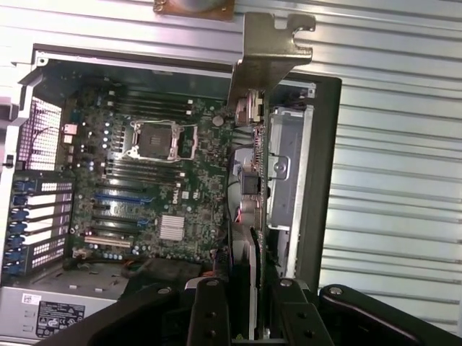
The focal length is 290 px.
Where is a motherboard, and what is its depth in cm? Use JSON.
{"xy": [148, 153], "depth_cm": 53.5}
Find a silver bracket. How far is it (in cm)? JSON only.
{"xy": [271, 53], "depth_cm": 9.9}
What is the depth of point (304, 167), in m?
0.39
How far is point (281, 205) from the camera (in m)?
0.45
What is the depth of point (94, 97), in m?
0.54
